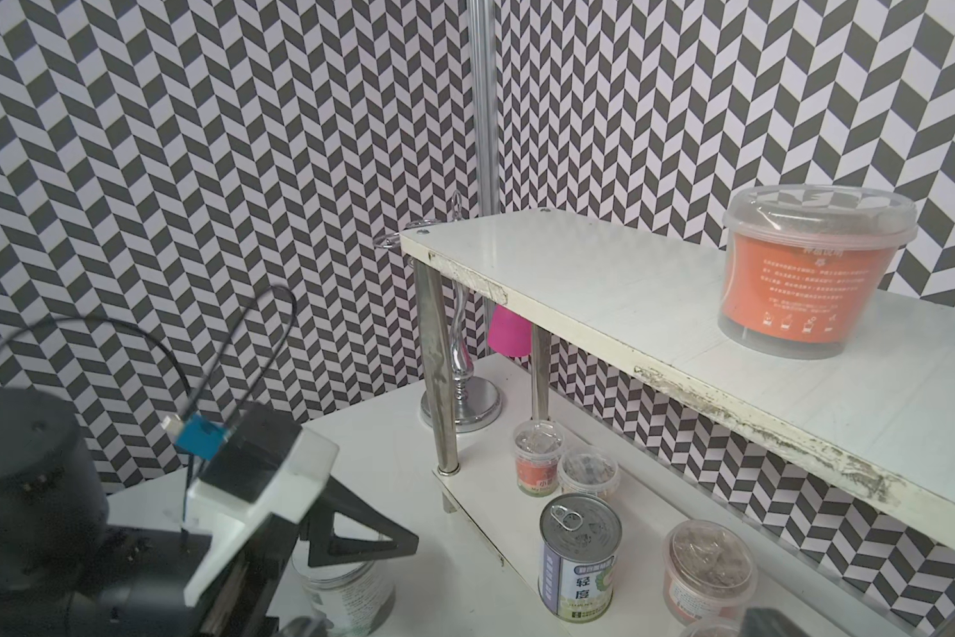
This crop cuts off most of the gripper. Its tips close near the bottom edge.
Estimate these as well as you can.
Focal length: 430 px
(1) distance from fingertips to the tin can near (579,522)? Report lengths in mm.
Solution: ~315mm
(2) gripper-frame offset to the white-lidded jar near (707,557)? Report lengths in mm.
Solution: right: 175mm, down: 215mm, forward: 218mm
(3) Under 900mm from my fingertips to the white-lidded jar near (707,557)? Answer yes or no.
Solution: yes
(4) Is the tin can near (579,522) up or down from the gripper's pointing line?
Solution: down
